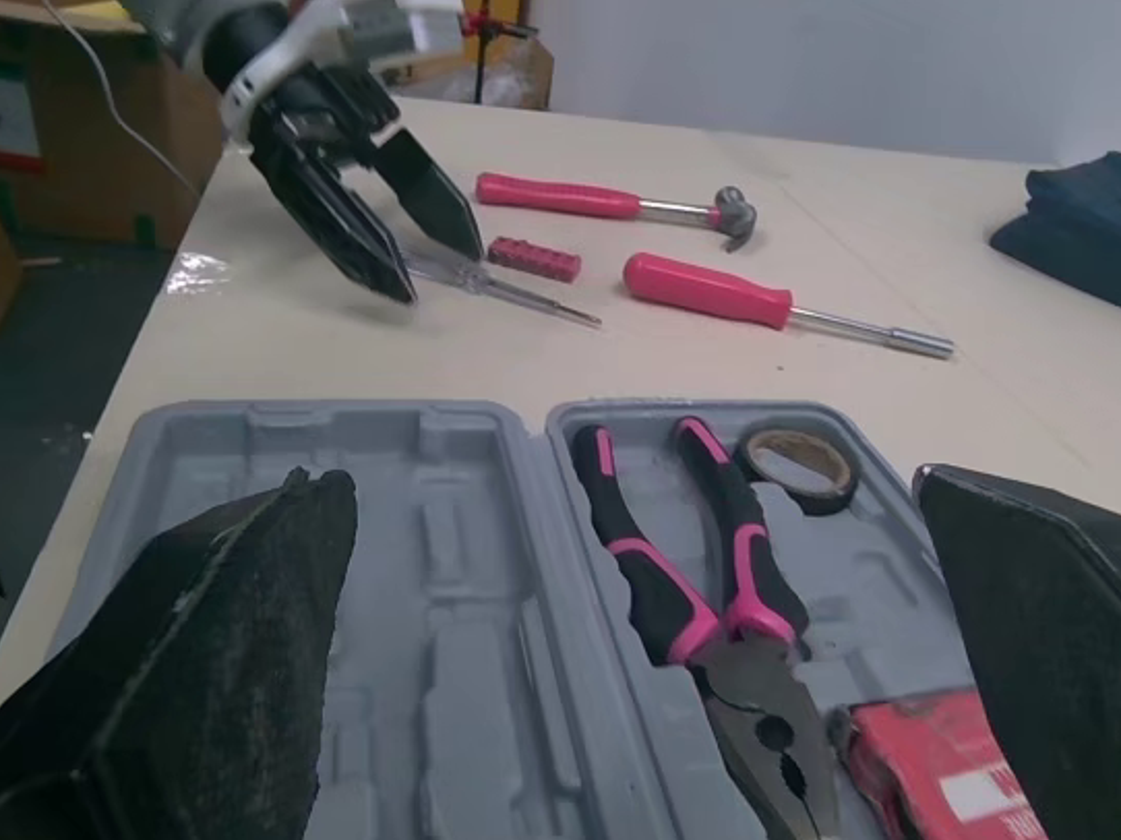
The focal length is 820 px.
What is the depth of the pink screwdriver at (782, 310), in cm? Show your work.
True span ≈ 17.4 cm
Endpoints: (626, 271), (953, 353)
Apparent span = √((953 − 626)² + (353 − 271)²) = 337 px
Distance = focal length × true span ÷ apparent span = 820 × 17.4 ÷ 337 = 42.3 cm
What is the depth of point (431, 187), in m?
0.397
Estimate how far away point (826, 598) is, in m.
0.241
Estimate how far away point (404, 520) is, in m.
0.248
